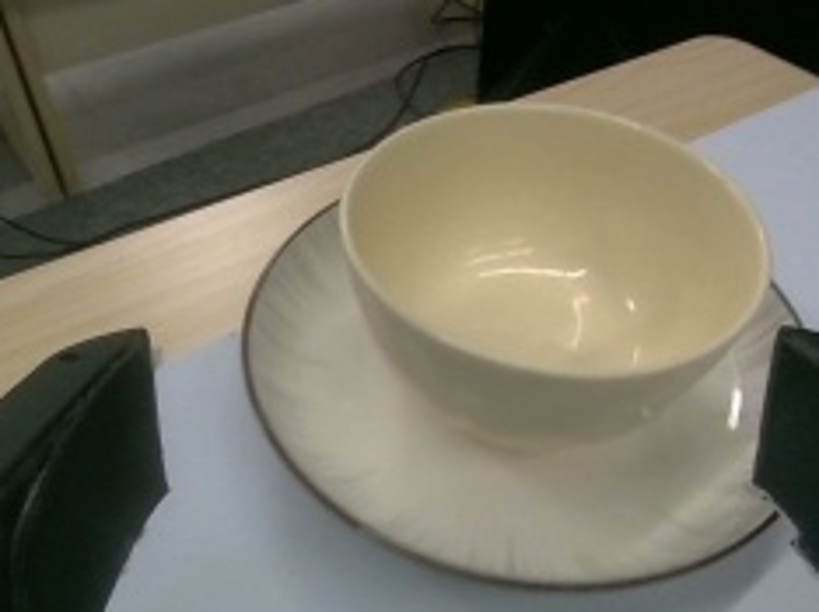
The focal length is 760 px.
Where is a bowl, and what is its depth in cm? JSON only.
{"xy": [554, 239], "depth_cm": 27.9}
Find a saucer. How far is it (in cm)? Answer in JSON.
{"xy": [610, 512], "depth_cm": 22.4}
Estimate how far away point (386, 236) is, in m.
0.247
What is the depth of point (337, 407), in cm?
24.7
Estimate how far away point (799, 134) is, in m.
0.378
